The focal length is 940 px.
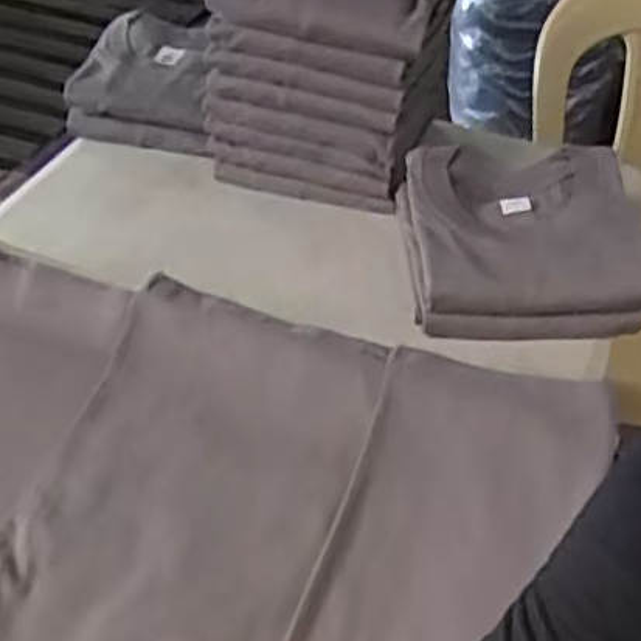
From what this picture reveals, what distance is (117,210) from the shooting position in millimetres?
978

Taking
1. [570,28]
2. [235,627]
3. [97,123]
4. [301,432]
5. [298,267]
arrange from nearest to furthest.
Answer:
[235,627] → [301,432] → [298,267] → [97,123] → [570,28]

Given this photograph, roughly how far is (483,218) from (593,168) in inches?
4.78

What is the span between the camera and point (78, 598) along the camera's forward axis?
56.7 centimetres

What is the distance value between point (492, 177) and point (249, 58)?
25.8 cm

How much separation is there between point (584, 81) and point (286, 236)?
5.334ft

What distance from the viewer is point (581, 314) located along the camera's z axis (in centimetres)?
80.8

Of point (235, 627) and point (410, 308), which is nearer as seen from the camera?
point (235, 627)

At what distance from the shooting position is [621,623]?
13.79 inches

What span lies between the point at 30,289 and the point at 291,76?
1.061 ft

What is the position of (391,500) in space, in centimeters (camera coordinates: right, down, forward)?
(4.7, 11.8, 60.9)

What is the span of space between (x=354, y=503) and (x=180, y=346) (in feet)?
0.605

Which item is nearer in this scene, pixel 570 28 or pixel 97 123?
pixel 97 123

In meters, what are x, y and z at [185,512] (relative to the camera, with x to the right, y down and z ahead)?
(-0.089, 0.127, 0.621)

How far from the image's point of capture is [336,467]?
64.3cm

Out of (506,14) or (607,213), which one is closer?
(607,213)

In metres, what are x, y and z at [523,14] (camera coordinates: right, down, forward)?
(0.500, -0.751, 2.298)

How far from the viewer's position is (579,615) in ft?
1.164

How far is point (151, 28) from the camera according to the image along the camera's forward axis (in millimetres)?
1115

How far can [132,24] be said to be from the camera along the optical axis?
1102 mm

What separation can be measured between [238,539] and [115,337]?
198 millimetres

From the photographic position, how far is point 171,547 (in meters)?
0.603

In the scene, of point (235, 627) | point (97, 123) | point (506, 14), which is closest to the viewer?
point (235, 627)
